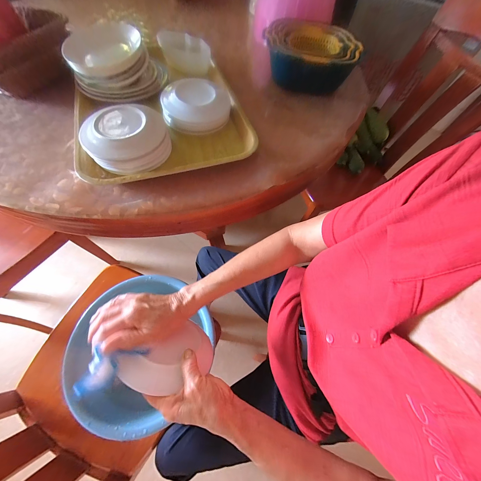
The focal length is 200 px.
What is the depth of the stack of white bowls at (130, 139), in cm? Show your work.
Edge pixels: (78, 139), (170, 139)
Physical size ≈ 17.7 cm
Size in the image = 170 - 78 = 92 px
Depth = focal length · physical size / size in the image = 200 · 17.7 / 92 = 38.5 cm
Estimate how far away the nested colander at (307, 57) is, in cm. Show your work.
Edge pixels: (267, 47), (363, 47)
Physical size ≈ 25.5 cm
Size in the image = 363 - 267 = 96 px
Depth = focal length · physical size / size in the image = 200 · 25.5 / 96 = 53.1 cm
